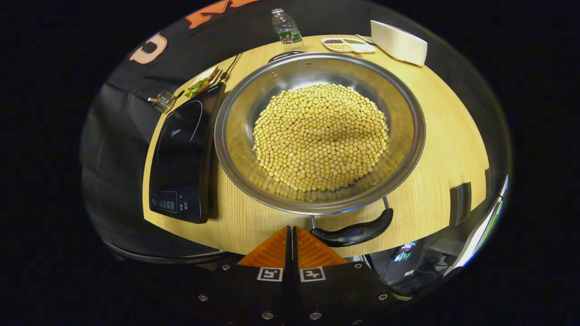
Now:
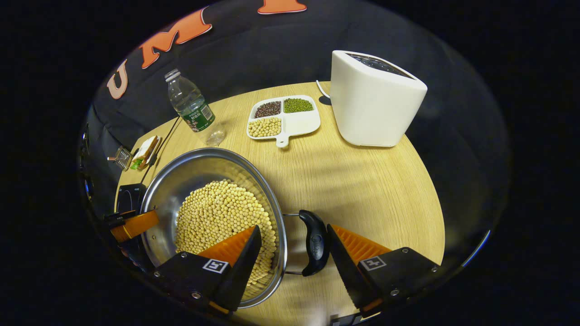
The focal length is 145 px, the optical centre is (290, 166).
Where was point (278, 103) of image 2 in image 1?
[339, 40]
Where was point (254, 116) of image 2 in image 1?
[326, 43]
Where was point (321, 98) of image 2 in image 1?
[366, 41]
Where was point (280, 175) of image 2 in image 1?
hidden
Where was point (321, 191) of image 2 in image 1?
hidden
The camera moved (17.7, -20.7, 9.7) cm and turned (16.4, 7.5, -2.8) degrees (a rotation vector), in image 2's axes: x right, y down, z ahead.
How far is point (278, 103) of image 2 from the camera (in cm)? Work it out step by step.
Match in image 1: (339, 40)
Lens distortion: too large to triangulate
Estimated depth ≈ 34.4 cm
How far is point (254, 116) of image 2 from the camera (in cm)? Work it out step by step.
Match in image 1: (326, 43)
Lens distortion: too large to triangulate
Estimated depth ≈ 33.1 cm
